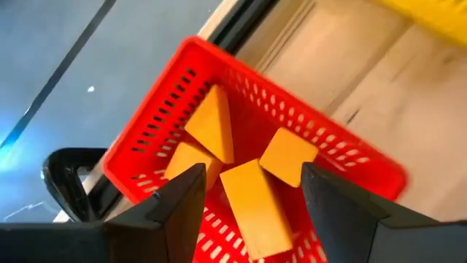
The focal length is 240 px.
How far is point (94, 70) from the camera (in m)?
1.378
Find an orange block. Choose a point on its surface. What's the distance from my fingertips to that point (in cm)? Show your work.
Where the fingertips would meet: at (256, 174), depth ≈ 11.0 cm
Orange block: at (290, 150), depth ≈ 15.0 cm
Ahead = object depth − fingertip depth = 15.0 − 11.0 = 4.0 cm
Right of the fingertips ≈ 2.5 cm
Down from the fingertips ≈ -0.8 cm
Total distance = √(ahead² + right² + down²) = √(4.0² + 2.5² + (-0.8)²) = 4.8 cm
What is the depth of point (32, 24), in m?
1.577
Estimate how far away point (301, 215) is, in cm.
17.4
